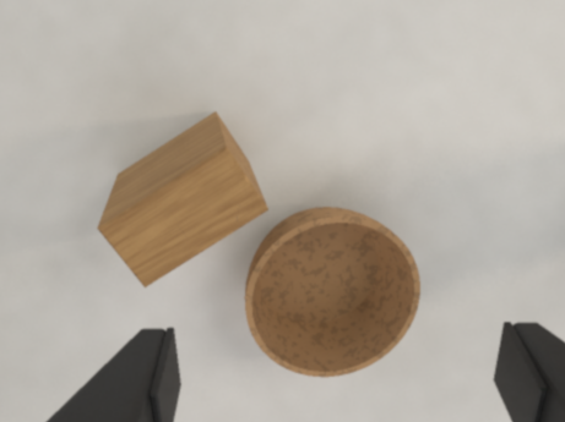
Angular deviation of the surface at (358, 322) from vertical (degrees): 17
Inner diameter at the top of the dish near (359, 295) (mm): 72
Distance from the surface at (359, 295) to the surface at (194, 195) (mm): 128
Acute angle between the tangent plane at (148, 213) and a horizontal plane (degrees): 0
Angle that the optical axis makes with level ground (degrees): 69
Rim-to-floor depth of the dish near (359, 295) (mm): 31
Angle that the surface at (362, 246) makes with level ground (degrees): 0
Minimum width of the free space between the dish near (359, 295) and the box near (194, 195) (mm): 25
